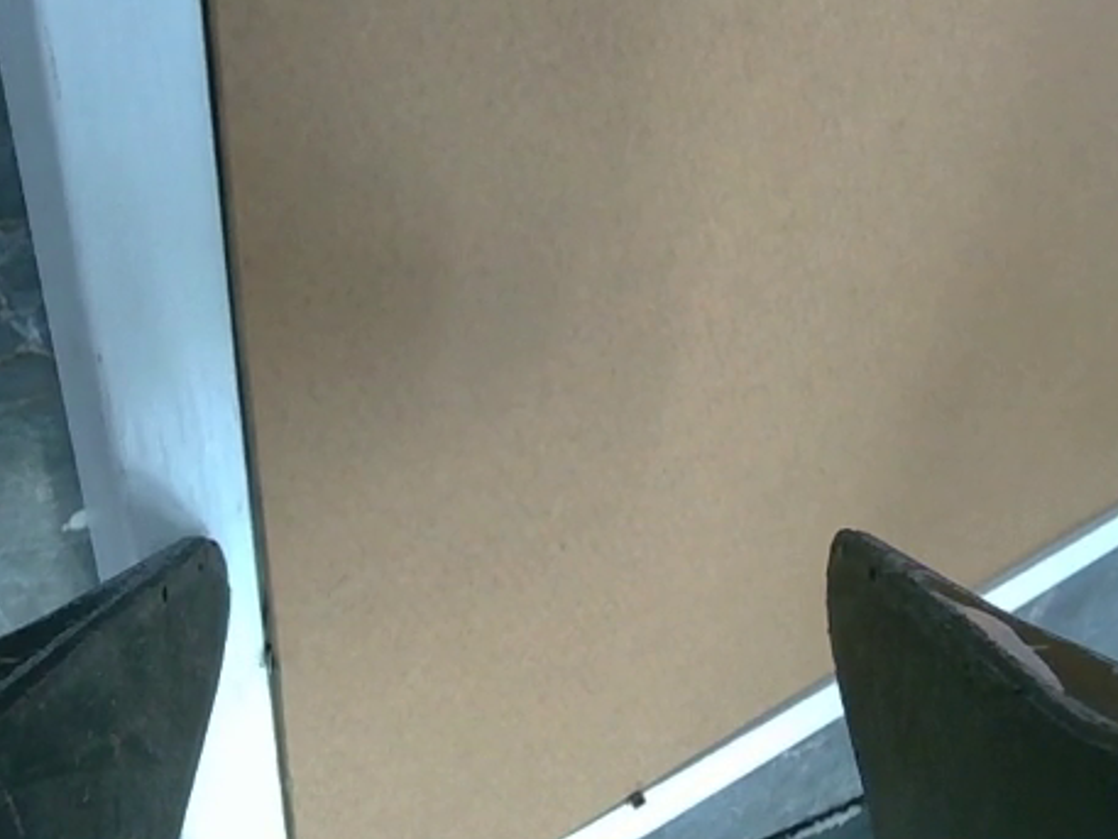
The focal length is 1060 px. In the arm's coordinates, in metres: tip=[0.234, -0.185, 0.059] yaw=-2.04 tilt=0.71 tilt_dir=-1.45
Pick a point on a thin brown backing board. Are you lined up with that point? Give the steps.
Thin brown backing board: pixel (788, 157)
Spot straight below the gripper: (389, 450)
Gap right in the image ≈ 0.087 m
Gap up in the image ≈ 0.035 m
Image right, in the arm's axes = (cos(yaw), sin(yaw)) = (cos(-2.04), sin(-2.04)) = (-0.452, -0.892)
Image up, in the arm's axes = (-sin(yaw), cos(yaw)) = (0.892, -0.452)
Move = gap right * image right + gap up * image up = 0.087 * (-0.452, -0.892) + 0.035 * (0.892, -0.452) = (-0.008, -0.093) m
Goal = tip + move = (0.234, -0.185) + (-0.008, -0.093) = (0.226, -0.278) m
Distance to move = sqrt((-0.008)^2 + (-0.093)^2) = 0.093 m
Lined up (within 0.02 m)? 0.093 >= 0.02, so no
